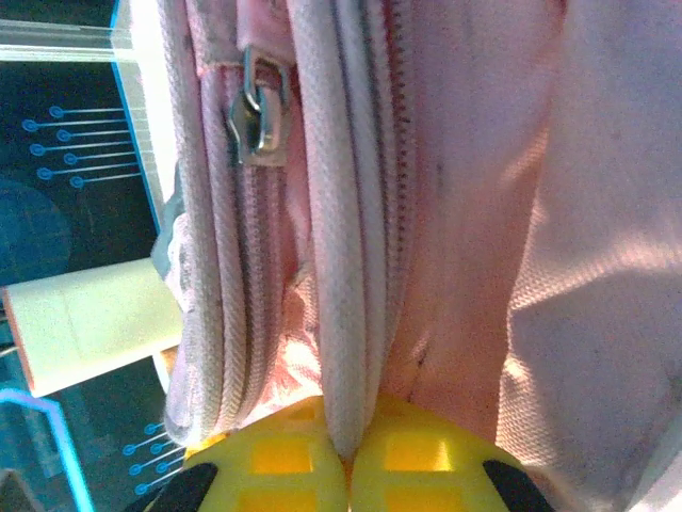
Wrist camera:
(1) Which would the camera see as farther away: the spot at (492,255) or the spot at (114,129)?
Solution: spot at (114,129)
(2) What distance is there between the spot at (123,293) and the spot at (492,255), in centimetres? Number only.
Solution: 52.4
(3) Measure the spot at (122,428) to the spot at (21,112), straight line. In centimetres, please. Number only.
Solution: 51.8
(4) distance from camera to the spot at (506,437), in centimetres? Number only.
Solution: 9.1
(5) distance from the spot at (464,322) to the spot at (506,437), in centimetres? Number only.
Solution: 2.7
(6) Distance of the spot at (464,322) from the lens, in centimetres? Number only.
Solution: 9.2
